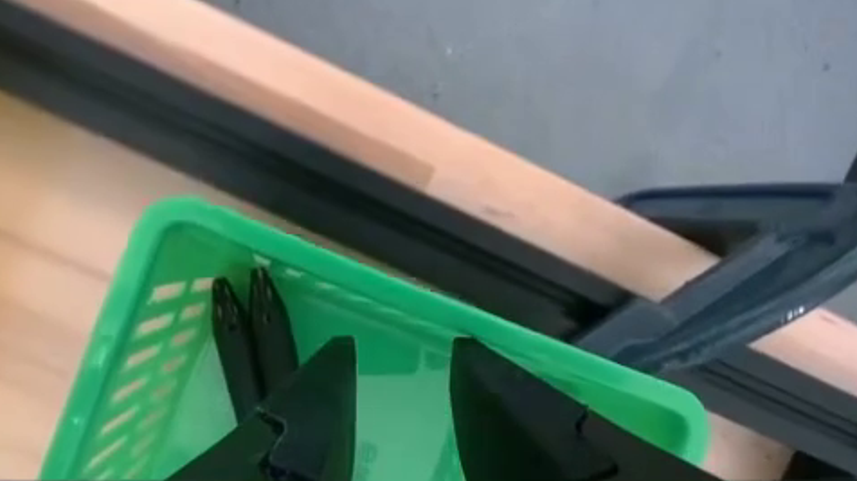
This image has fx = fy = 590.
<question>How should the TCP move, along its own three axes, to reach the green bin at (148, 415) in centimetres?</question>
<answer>left by 6.0; down by 2.9; forward by 2.3</answer>
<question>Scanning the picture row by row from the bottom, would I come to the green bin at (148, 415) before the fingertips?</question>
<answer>yes</answer>
